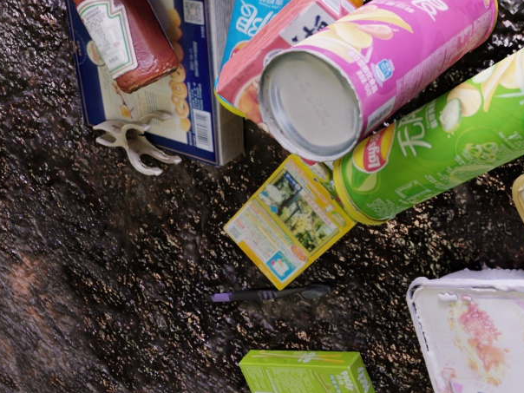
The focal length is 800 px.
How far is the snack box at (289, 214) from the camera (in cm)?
76.2
